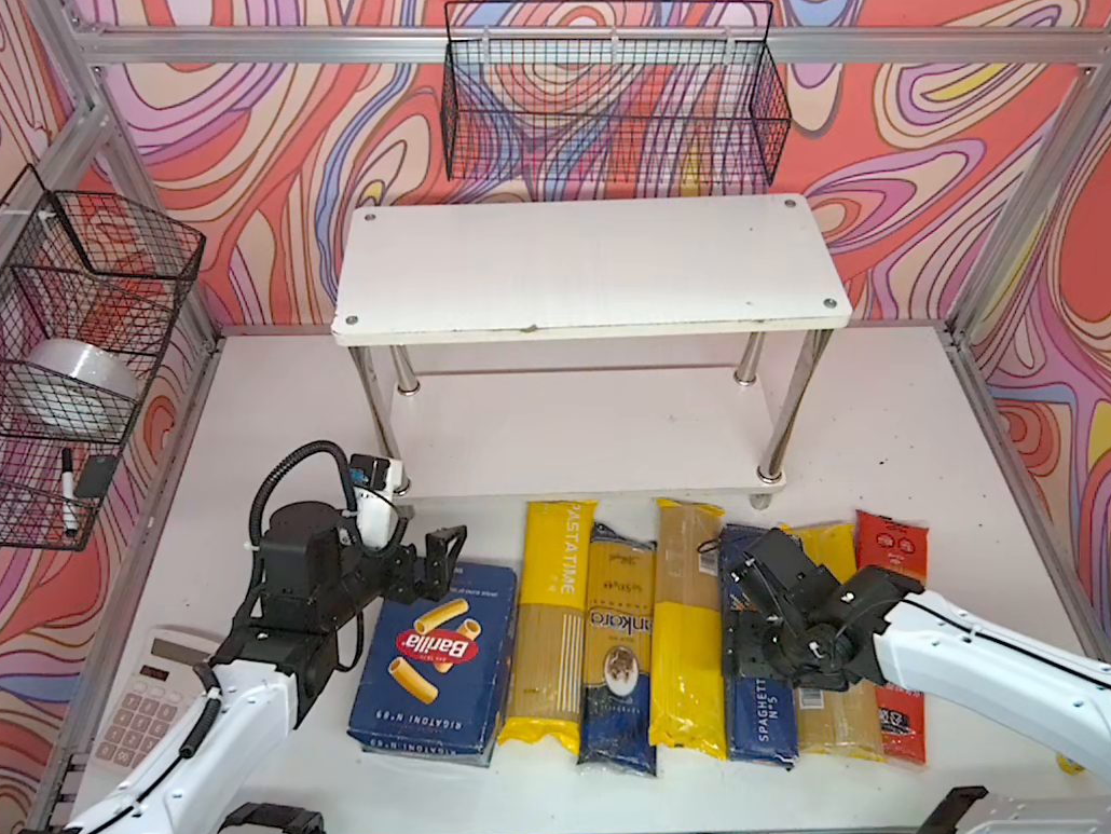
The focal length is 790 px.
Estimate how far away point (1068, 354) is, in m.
1.035
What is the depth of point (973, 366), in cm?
126.4
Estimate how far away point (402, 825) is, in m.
0.801
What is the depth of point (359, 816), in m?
0.813
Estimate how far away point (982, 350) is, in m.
1.254
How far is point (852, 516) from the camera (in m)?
1.020
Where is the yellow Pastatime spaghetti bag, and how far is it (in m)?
(550, 637), 0.892 m
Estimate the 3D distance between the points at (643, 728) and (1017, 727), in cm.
39.6
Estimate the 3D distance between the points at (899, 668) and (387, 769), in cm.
52.2
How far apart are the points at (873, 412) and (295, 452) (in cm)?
83.6
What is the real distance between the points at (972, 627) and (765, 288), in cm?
36.5
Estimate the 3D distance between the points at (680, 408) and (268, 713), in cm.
66.8
